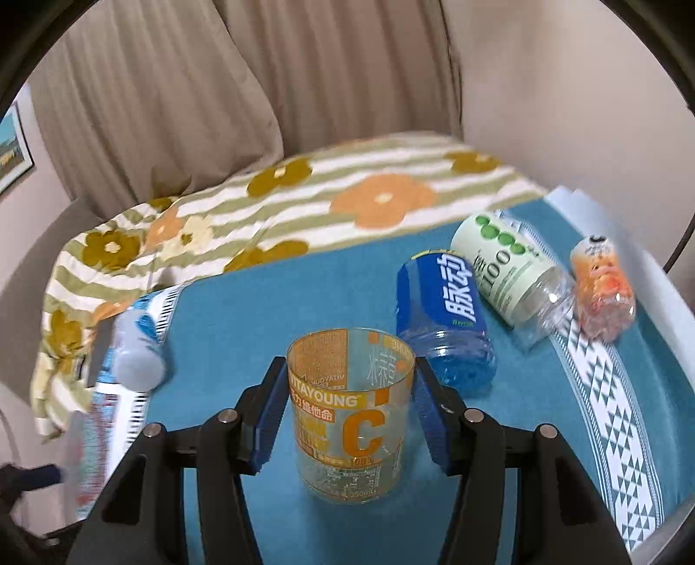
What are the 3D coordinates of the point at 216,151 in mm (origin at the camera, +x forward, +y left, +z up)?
(1046, 650, 711)

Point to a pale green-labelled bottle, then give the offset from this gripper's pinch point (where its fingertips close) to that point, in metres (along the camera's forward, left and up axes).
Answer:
(503, 270), offset (0.039, -0.107, 0.056)

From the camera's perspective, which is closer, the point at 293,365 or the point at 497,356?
the point at 293,365

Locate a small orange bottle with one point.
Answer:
(601,291)

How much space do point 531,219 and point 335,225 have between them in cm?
46.9

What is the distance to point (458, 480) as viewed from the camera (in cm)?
12.9

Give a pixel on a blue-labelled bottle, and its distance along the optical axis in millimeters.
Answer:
[442,312], 143 millimeters

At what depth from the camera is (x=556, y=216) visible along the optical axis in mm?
269

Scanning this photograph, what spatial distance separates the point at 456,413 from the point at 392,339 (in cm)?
5.4

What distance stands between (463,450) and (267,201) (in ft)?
2.94

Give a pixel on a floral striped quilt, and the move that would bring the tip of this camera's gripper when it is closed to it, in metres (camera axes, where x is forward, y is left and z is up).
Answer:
(303, 204), offset (0.625, 0.140, 0.314)

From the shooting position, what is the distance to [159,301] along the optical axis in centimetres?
31.2

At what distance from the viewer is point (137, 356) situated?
0.19 meters

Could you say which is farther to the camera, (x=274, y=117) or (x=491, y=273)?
(x=274, y=117)

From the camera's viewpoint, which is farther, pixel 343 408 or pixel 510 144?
pixel 510 144

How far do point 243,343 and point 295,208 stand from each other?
1.956ft

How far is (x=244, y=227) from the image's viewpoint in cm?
76.6

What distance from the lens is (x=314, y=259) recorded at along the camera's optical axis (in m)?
0.29

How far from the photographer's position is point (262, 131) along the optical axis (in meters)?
0.96

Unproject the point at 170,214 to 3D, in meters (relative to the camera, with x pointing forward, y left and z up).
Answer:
(0.979, 0.814, 0.376)

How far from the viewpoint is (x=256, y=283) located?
0.949 feet
